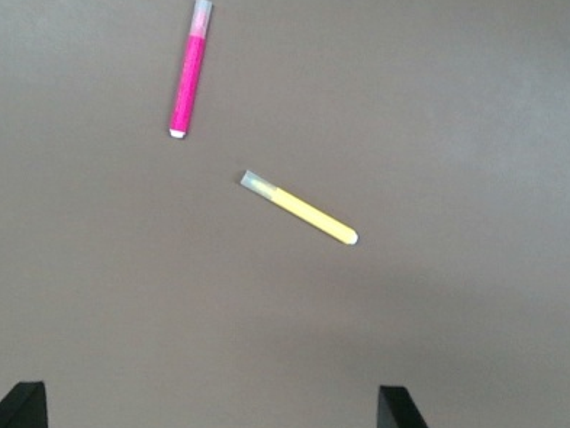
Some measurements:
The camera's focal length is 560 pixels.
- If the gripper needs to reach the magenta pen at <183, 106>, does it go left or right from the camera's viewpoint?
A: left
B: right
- A
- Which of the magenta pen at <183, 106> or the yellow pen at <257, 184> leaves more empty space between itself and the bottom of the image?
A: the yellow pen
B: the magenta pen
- B
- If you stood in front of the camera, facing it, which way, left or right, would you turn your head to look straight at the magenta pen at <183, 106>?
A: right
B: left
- A
